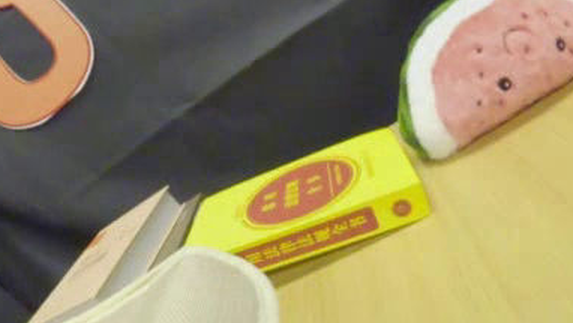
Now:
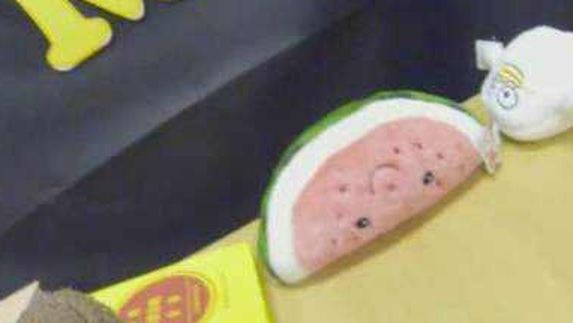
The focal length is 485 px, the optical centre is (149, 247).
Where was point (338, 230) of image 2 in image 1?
[482, 90]
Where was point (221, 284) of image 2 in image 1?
[364, 160]
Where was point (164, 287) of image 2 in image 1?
[303, 172]
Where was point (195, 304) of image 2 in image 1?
[337, 179]
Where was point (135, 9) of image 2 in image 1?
out of view
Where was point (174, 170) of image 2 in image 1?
[309, 83]
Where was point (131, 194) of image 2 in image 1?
[266, 109]
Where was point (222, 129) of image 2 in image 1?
[353, 42]
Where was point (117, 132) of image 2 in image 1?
[249, 46]
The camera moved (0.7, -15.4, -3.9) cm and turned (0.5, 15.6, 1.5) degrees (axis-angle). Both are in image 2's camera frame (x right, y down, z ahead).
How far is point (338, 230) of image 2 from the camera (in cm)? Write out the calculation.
Same point in image 1: (482, 90)
Lens distortion: too large to triangulate
Depth ≈ 49.9 cm
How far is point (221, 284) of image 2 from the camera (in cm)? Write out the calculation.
Same point in image 1: (364, 160)
Lens distortion: too large to triangulate
Depth ≈ 55.6 cm
